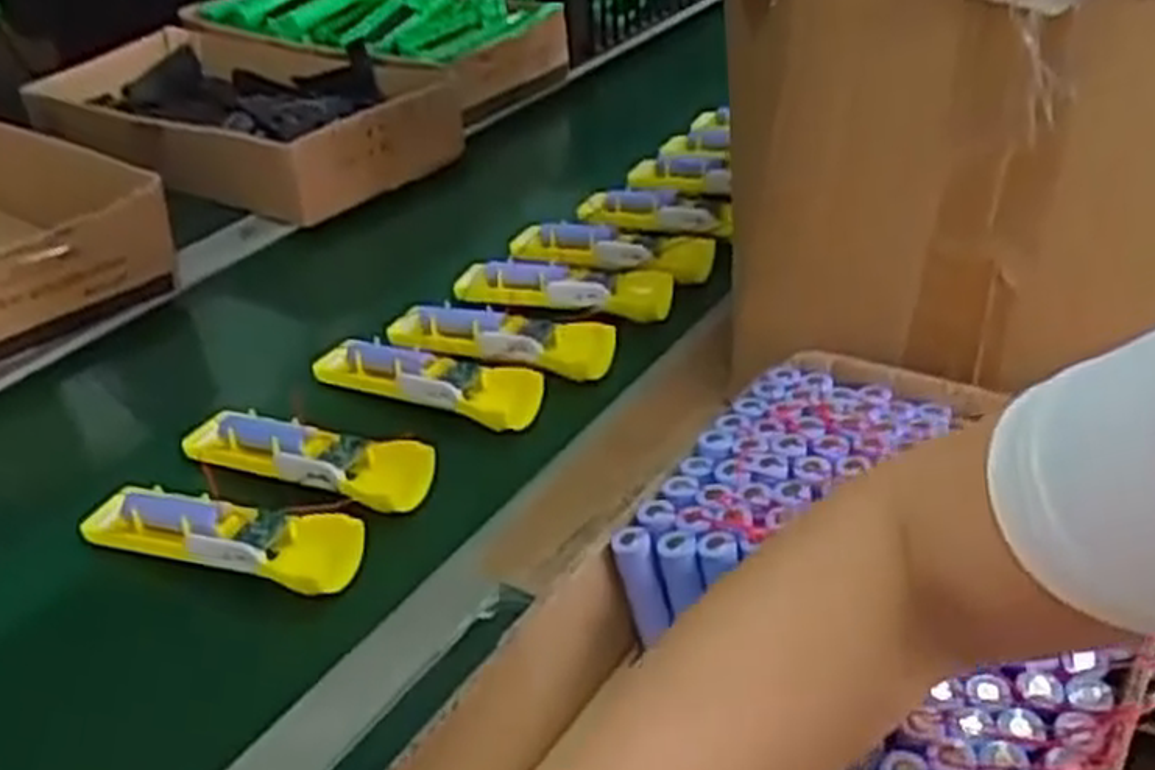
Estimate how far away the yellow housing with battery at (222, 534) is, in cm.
63.2
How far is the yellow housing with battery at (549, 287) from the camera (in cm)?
85.0
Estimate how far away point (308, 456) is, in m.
0.678
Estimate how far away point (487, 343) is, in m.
0.774
